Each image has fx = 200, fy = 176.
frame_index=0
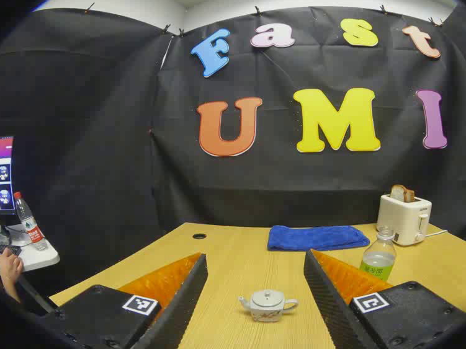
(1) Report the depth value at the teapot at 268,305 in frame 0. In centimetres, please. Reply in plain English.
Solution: About 23.0 centimeters from the camera.
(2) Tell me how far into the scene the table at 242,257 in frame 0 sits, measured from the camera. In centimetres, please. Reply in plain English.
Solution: Roughly 51.6 centimeters.
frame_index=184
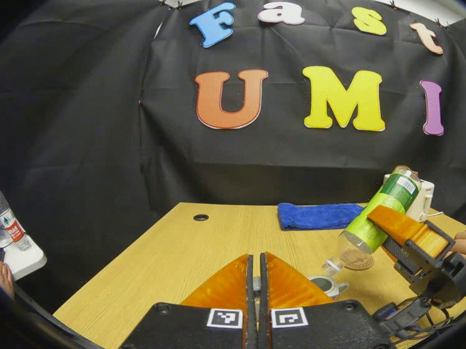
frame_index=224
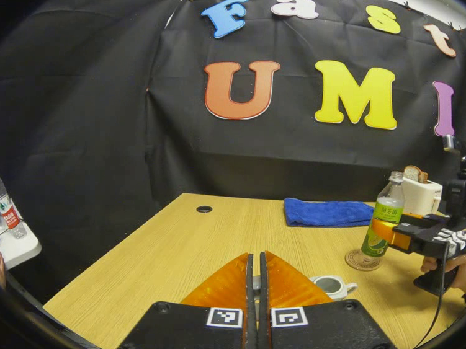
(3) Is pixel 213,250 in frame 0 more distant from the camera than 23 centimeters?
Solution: Yes.
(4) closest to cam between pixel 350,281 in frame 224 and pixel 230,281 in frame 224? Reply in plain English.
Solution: Pixel 230,281 in frame 224, by the look of it.
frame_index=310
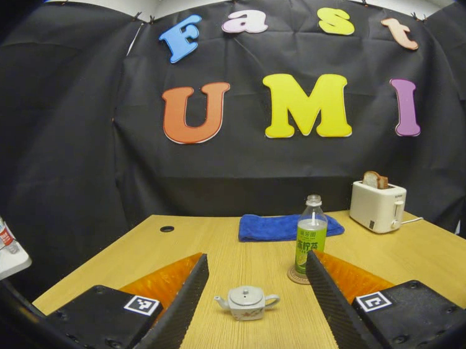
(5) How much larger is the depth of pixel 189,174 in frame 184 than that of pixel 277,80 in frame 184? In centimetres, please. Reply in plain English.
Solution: Just about 12.4 centimeters.
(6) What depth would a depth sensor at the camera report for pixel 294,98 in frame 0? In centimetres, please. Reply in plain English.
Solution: 70.5 centimeters, roughly.
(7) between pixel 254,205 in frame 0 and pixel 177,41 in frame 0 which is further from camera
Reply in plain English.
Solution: Pixel 177,41 in frame 0 is the more distant one.
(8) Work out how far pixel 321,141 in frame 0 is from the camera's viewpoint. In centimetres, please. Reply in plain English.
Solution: I'd say 67.0 centimeters.
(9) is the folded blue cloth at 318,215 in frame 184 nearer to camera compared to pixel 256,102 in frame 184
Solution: Yes.
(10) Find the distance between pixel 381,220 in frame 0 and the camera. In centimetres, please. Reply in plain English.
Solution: Approximately 53.3 centimeters.
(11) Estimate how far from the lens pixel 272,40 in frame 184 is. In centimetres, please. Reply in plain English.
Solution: 65.1 centimeters or so.
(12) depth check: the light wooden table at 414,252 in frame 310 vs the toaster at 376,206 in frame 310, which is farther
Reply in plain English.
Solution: That's the toaster.
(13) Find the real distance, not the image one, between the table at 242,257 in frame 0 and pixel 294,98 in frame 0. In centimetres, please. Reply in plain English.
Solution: ~67.3 centimeters
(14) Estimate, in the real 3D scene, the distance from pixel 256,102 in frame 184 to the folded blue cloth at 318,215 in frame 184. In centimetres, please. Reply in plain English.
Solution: roughly 51.3 centimeters
